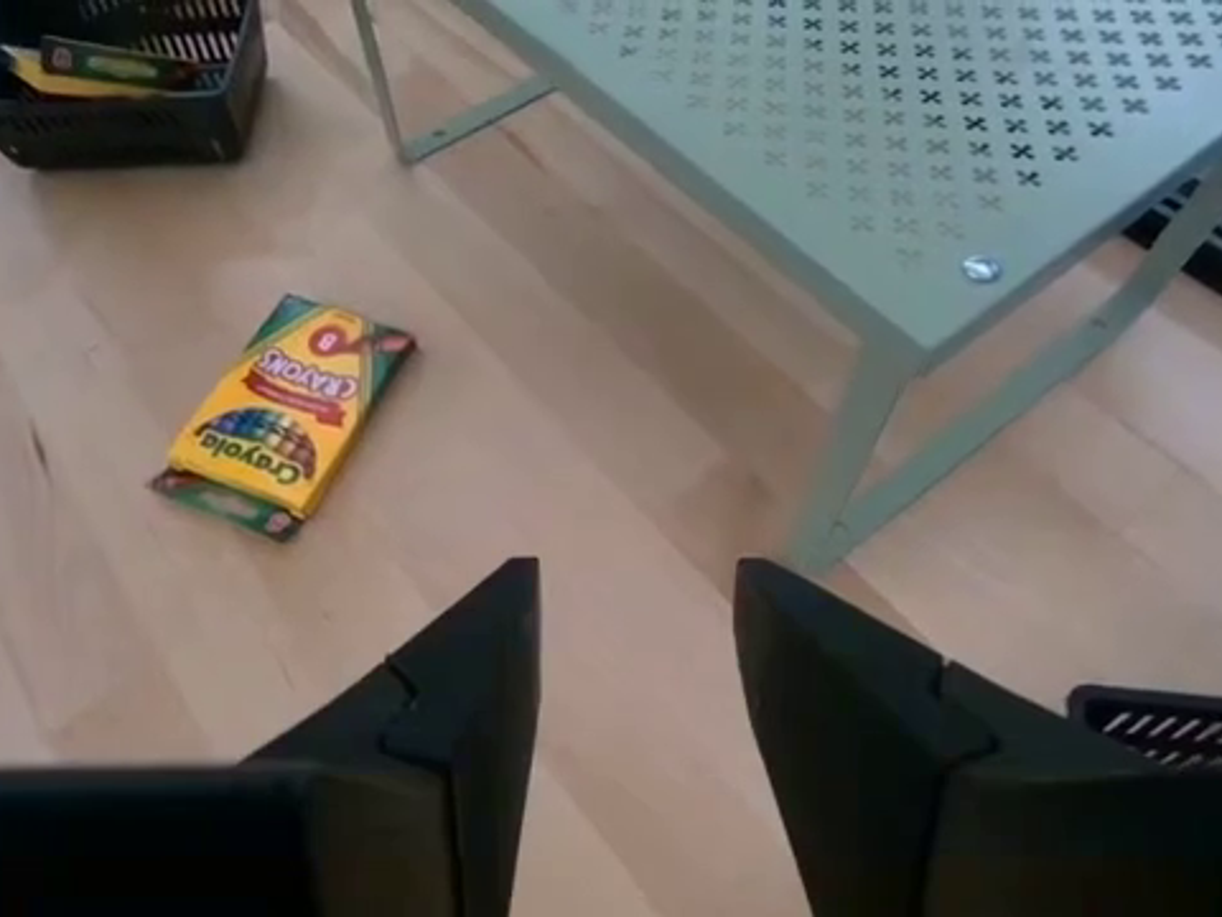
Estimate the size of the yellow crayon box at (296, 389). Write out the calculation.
True size ≈ 11.1 cm
Edges: (221, 515), (346, 308)
Size in the image = √((346 - 221)² + (515 - 308)²) = 242 px
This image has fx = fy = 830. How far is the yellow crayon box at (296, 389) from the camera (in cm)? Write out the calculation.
Distance = focal length × true size / size in the image = 830 × 11.1 / 242 = 38.1 cm
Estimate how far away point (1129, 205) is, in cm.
21.6
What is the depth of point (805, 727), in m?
0.083
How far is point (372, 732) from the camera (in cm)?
6.2
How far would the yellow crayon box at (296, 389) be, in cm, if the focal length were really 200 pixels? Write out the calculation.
Distance = focal length × true size / size in the image = 200 × 11.1 / 242 = 9.2 cm
